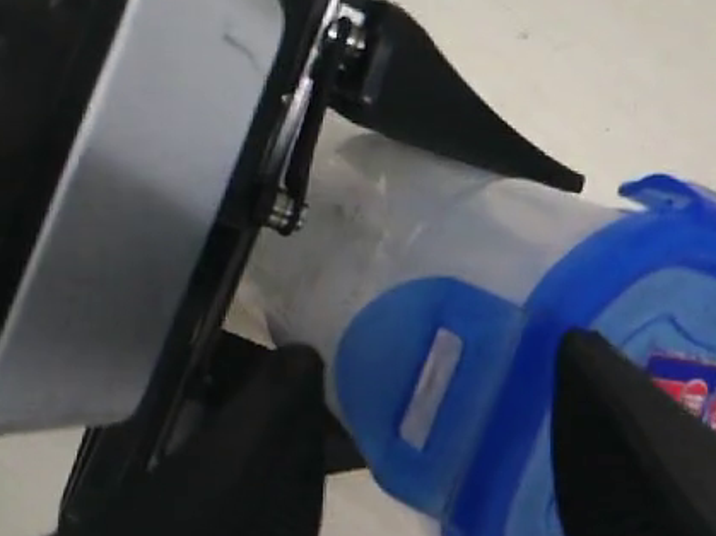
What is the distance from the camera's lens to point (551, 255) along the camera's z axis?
0.409 ft

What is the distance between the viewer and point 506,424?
121mm

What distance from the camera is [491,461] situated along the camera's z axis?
122mm

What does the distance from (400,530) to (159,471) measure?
244 mm

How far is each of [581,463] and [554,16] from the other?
0.24 metres

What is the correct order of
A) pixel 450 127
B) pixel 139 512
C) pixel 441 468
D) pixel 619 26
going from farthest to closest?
pixel 619 26, pixel 450 127, pixel 441 468, pixel 139 512

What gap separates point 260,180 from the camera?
0.480 feet

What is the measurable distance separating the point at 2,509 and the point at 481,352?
0.25 metres

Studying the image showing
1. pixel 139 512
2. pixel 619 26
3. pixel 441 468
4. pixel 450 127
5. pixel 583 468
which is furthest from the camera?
pixel 619 26

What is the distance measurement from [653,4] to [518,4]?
0.05 m

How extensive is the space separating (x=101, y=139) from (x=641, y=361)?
0.09m

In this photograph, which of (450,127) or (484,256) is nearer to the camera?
(484,256)

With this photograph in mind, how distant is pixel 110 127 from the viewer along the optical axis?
11.1cm

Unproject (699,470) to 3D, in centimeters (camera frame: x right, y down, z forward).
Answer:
(3.2, 1.9, 7.9)

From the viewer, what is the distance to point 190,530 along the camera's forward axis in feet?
0.23

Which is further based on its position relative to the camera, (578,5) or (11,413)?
(578,5)

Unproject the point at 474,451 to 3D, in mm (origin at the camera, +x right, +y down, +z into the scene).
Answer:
(17, 27, 124)

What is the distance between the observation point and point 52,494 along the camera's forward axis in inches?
12.54

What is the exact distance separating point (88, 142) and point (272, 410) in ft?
0.14

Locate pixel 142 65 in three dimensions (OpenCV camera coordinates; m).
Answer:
(-0.028, -0.027, 0.111)

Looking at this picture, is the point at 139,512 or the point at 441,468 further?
the point at 441,468

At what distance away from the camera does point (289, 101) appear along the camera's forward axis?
147 mm

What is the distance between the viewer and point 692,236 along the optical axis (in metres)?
0.12
